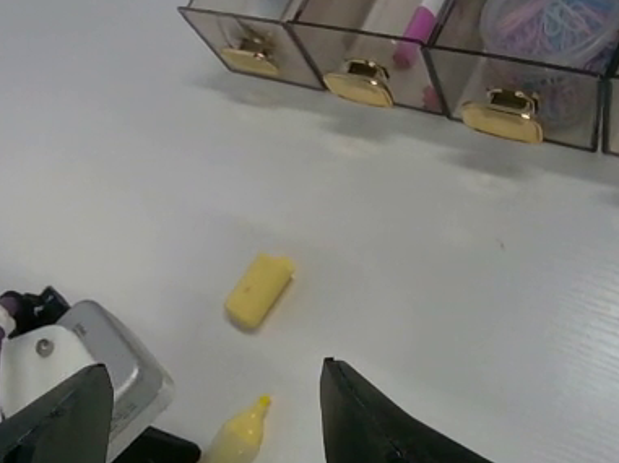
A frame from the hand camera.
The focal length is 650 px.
(1) left or right for the pink marker @ (423,21)
Return JSON.
Solution: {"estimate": "right"}
(2) What distance lies between the yellow marker @ (231,452) and the tips of the gripper (cm)? Return JSON.
Solution: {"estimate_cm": 20.9}
(3) How far is the pink marker @ (423,21) beyond where the jaws currently end, along the gripper axis (cm)? Return JSON.
Solution: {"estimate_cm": 27.2}
